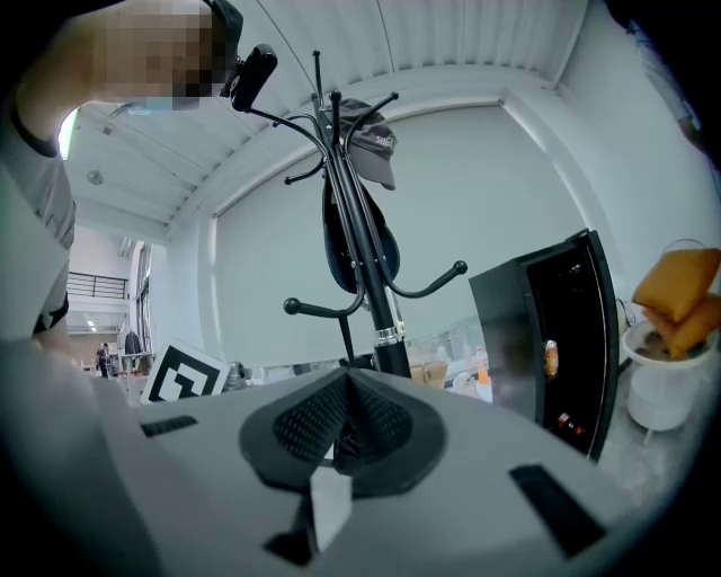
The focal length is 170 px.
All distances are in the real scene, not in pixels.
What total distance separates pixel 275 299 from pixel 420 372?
1129 mm

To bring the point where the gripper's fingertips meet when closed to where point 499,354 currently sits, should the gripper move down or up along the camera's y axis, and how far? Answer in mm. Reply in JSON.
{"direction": "down", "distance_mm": 216}

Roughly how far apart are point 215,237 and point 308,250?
1.36m

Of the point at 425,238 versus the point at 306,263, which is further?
the point at 306,263

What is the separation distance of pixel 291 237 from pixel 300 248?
0.14m

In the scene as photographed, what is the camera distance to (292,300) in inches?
7.66

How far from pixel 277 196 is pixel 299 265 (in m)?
0.73

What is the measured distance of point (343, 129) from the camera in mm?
306

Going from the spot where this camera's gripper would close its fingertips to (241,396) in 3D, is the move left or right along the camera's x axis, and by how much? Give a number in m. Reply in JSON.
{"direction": "left", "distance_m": 0.045}

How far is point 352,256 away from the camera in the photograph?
0.849 ft

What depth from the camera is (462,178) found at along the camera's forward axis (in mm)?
942

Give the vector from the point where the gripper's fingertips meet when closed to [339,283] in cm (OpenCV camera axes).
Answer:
(-1.8, -5.8, 17.0)

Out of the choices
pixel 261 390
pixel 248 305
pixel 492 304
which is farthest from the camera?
pixel 248 305

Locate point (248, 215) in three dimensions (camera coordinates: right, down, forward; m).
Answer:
(-1.049, -0.697, 1.459)

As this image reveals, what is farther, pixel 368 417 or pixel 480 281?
pixel 480 281

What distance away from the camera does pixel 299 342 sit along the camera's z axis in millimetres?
1182

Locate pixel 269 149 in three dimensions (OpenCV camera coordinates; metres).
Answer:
(-0.791, -1.278, 1.240)

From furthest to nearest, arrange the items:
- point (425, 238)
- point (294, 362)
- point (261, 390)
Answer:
point (294, 362), point (425, 238), point (261, 390)

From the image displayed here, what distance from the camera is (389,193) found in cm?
108.3

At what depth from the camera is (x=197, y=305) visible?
4.238ft

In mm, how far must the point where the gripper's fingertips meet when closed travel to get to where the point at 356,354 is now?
1040

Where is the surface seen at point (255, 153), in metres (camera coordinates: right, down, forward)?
(-0.953, -1.271, 1.252)

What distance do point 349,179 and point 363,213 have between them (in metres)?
0.08

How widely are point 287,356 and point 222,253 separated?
4.282 feet

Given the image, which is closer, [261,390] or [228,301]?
[261,390]

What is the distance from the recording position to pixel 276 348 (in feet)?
4.06

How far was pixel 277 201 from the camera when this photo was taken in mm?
1358
